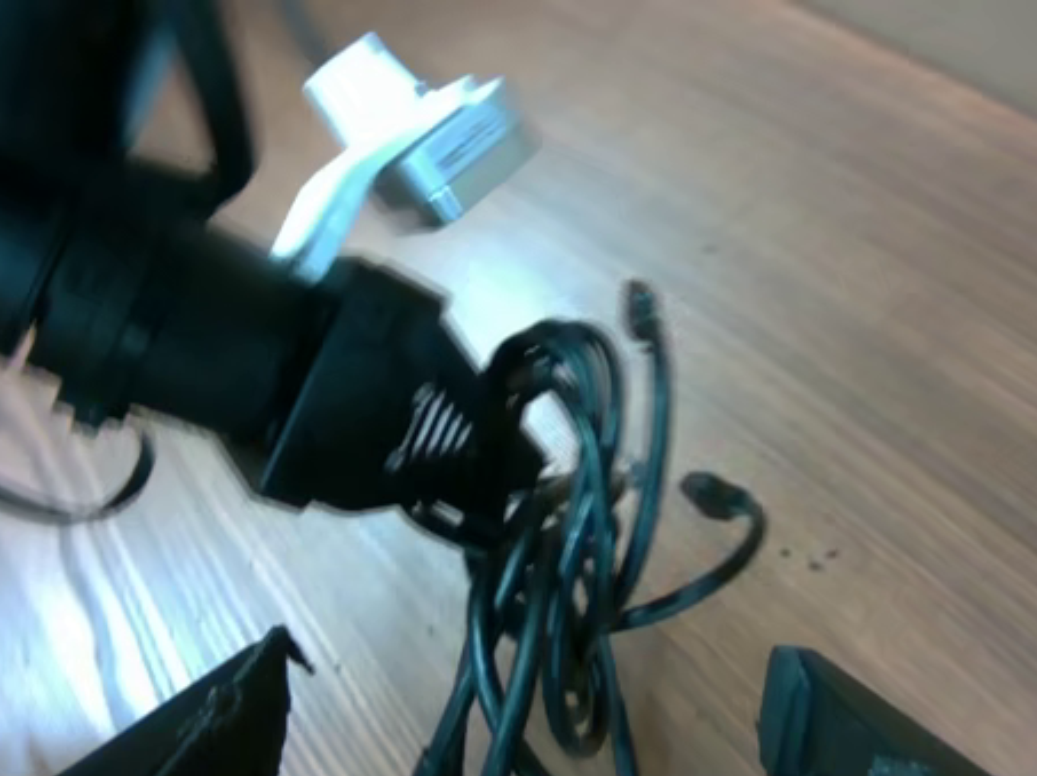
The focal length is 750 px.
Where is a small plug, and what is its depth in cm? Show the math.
Location: (717, 500)
Opposite edges: (681, 481), (742, 512)
Apparent size = sqrt((742 - 681)^2 + (512 - 481)^2) = 68 px
Actual size: about 3.6 cm
Depth = focal length * actual size / apparent size = 750 * 3.6 / 68 = 39.7 cm
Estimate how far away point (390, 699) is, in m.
0.386
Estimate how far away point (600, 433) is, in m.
0.209
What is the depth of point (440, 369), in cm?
21.8
